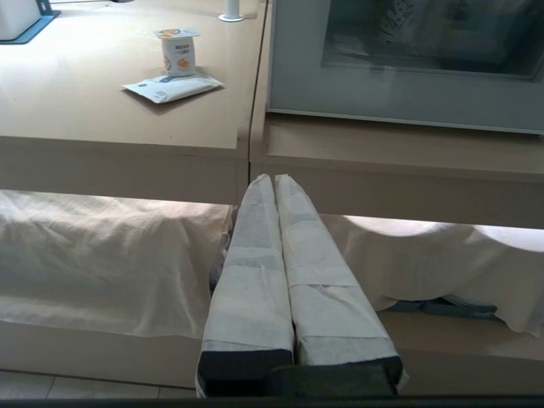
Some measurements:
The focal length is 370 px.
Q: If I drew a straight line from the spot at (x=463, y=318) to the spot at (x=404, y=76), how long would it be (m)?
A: Roughly 0.639 m.
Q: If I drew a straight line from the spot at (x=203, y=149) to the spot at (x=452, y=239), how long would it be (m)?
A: Roughly 0.528 m.
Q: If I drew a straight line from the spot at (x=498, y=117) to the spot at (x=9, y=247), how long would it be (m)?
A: Roughly 0.932 m.
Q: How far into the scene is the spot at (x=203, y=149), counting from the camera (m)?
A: About 0.450 m from the camera.
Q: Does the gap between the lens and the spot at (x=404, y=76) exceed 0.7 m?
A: no
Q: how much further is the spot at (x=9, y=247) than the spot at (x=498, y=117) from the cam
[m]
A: by 0.287 m
